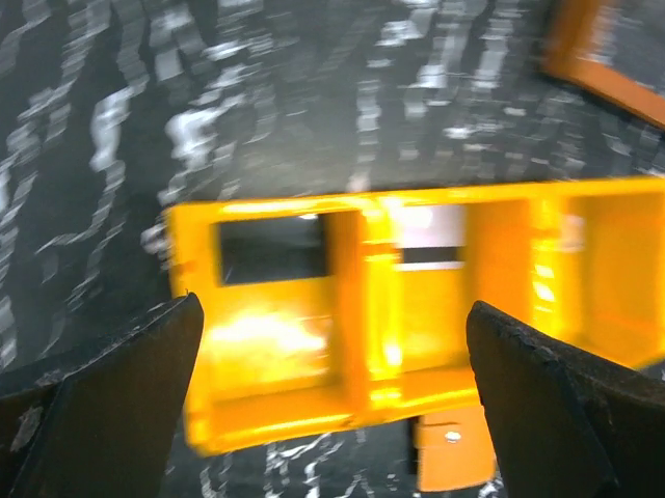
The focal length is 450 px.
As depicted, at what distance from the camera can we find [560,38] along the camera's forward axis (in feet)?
1.196

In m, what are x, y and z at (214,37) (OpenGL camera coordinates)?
(-0.080, 0.144, -0.307)

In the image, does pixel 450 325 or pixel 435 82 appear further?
pixel 450 325

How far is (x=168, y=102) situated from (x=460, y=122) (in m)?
0.221

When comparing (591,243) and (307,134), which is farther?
(591,243)

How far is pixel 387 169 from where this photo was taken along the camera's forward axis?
35.1cm

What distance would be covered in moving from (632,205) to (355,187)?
0.743ft

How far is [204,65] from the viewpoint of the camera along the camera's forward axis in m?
0.308

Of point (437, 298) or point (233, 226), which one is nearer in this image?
point (233, 226)

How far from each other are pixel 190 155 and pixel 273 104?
6.9 cm

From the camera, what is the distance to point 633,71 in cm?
38.9

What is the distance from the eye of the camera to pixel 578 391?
0.079 meters

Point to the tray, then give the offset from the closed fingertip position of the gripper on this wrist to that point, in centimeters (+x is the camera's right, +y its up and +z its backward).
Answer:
(281, 406), offset (-3.7, -9.7, -18.1)

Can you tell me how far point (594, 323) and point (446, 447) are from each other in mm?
177

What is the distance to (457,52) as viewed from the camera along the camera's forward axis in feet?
1.156

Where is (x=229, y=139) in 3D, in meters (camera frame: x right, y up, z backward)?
(-0.073, 0.077, -0.318)

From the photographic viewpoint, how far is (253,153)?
324 mm

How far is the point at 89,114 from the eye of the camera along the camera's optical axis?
29.5 centimetres
